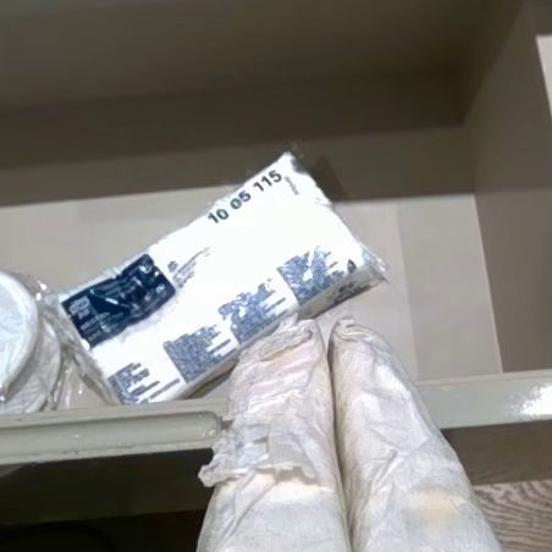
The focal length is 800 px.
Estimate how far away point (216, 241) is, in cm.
51.3
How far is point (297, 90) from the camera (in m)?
0.55
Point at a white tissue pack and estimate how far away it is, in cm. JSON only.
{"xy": [268, 261], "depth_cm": 50.8}
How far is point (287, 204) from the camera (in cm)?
51.6
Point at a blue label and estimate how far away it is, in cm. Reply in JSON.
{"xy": [110, 304], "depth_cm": 49.9}
